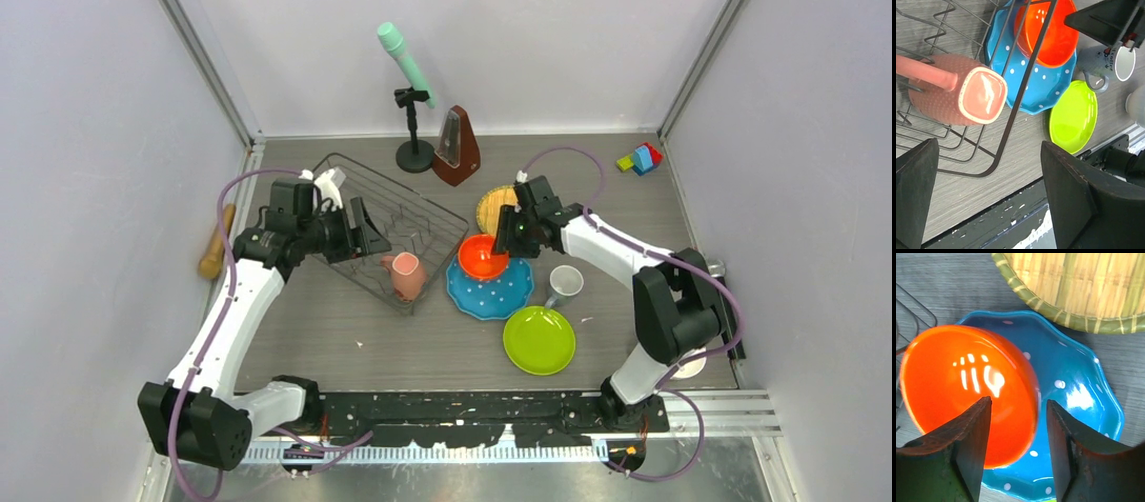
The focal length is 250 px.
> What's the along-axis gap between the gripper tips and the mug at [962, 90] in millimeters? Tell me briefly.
69 millimetres.
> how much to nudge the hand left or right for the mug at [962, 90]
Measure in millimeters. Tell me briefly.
Best guess: 23 millimetres to the left.
